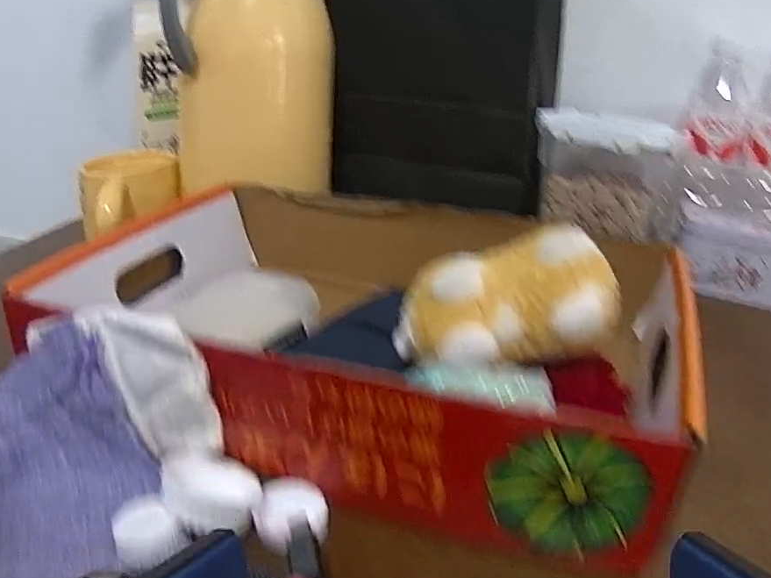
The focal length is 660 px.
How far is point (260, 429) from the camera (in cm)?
25.4
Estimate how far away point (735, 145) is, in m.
0.544
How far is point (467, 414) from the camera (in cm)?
22.3
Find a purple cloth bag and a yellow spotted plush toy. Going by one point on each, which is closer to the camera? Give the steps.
Purple cloth bag: pixel (67, 455), depth ~ 25.8 cm
Yellow spotted plush toy: pixel (535, 297), depth ~ 28.6 cm
Compare the depths: 25.8 < 28.6
Closer to the camera: purple cloth bag
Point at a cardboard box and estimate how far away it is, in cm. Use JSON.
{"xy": [408, 455], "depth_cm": 23.9}
